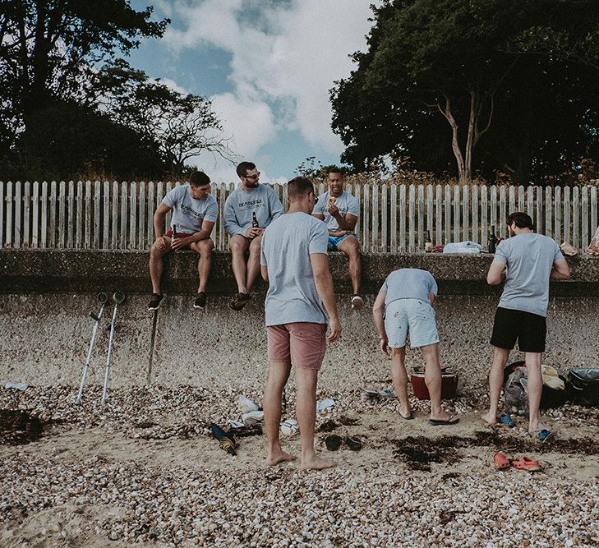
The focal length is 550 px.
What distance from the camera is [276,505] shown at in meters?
3.09

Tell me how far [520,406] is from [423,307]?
1.25 metres

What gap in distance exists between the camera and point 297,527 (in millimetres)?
2848

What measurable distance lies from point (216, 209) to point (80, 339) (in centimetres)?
198

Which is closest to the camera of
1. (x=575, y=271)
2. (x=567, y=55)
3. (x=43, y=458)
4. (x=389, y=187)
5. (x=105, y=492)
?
(x=105, y=492)

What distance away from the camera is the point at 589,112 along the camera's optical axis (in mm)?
20828

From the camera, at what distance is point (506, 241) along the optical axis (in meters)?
4.73

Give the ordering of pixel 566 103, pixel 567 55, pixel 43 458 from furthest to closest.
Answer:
pixel 566 103 → pixel 567 55 → pixel 43 458

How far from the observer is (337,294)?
5816 millimetres

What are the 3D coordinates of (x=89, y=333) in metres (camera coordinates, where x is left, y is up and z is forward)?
(2.21, -0.62, 5.85)

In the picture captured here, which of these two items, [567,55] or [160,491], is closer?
[160,491]

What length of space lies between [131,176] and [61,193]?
22.4 ft

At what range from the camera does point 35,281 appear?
5.93 meters

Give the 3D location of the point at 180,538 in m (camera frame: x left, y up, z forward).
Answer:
(0.59, -1.32, 2.76)

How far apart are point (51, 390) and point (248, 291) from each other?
7.37ft

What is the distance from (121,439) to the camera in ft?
14.5

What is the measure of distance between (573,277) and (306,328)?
3.41 meters

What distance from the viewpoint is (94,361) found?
5.77 m

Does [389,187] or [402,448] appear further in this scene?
[389,187]

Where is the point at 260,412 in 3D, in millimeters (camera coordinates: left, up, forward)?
(353, -1244, 4965)

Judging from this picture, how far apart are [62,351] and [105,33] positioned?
58.4 feet

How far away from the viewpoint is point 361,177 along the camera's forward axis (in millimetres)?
15242
